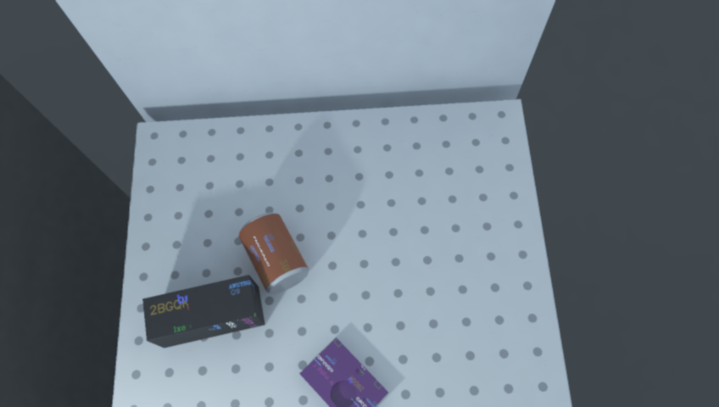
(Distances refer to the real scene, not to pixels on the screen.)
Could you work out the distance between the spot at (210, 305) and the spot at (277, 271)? approx. 109 mm
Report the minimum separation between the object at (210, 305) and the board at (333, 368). approx. 94 mm
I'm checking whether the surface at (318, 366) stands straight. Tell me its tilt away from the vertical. approx. 90 degrees
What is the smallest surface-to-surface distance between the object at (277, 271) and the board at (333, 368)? approx. 106 mm
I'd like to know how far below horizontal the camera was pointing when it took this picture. approx. 69 degrees
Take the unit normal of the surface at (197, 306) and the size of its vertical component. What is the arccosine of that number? approx. 0 degrees
